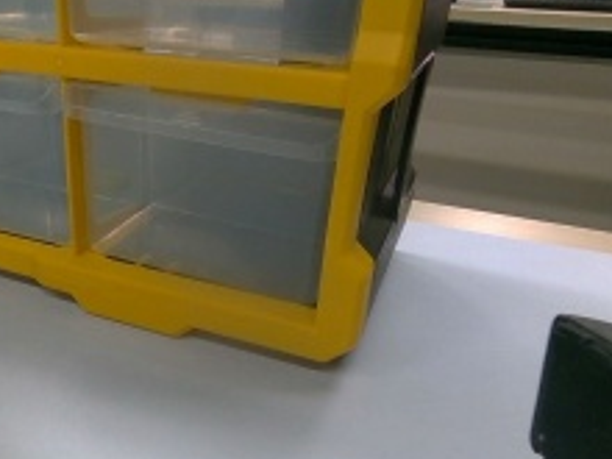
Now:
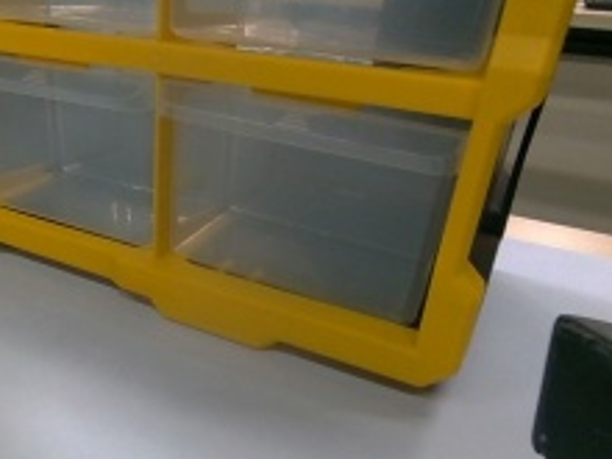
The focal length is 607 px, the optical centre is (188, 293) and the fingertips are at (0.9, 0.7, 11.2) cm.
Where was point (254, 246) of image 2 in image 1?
[171, 239]
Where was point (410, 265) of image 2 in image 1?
[307, 249]
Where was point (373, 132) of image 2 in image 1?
[260, 125]
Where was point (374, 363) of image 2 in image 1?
[280, 342]
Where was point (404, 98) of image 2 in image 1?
[284, 92]
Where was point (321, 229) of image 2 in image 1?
[232, 220]
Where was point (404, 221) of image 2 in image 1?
[300, 207]
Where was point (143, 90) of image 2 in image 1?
[49, 93]
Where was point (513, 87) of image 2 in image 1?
[374, 78]
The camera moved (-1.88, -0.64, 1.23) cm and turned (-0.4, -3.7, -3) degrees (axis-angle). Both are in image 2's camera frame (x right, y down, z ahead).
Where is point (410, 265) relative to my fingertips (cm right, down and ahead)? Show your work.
Same point in image 1: (307, 249)
Lens distortion: small
Corrected for the turn = (307, 249) rotated by (0.4, 3.7, 3) degrees = (351, 251)
Disparity in x = 351 - 410 = -59 px
Pixels from centre = 351 - 188 = 163 px
Depth = (focal length · move right - pixels from centre · move ahead) / disparity = (607 · (-1.88) - 163 · 1.23) / (-59) = (-1141.16 - 200.49) / (-59) = -1341.65 / (-59) = 22.7 cm
Right of the camera = (x - centre x) · depth / focal length = (410 - 188) · 22.7 / 607 = 8.3 cm
Down from the camera = (y - centre y) · depth / focal length = (265 - 293) · 22.7 / 607 = -1.0 cm
Offset = (right, down, depth) - fingertips = (8.3, -1.0, 22.7) - (0.9, 0.7, 11.2) = (7.4, -1.7, 11.5) cm
Would the fingertips close on that exact spot? no
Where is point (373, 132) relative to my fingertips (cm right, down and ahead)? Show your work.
Same point in image 1: (260, 125)
Lens distortion: small
Corrected for the turn = (260, 125) rotated by (0.4, 3.7, 3) degrees = (309, 124)
Disparity in x = 309 - 373 = -64 px
Pixels from centre = 309 - 188 = 121 px
Depth = (focal length · move right - pixels from centre · move ahead) / disparity = (607 · (-1.88) - 121 · 1.23) / (-64) = (-1141.16 - 148.83) / (-64) = -1289.99 / (-64) = 20.2 cm
Right of the camera = (x - centre x) · depth / focal length = (373 - 188) · 20.2 / 607 = 6.2 cm
Down from the camera = (y - centre y) · depth / focal length = (132 - 293) · 20.2 / 607 = -5.4 cm
Offset = (right, down, depth) - fingertips = (6.2, -5.4, 20.2) - (0.9, 0.7, 11.2) = (5.3, -6.1, 9.0) cm
Would the fingertips close on that exact spot? no
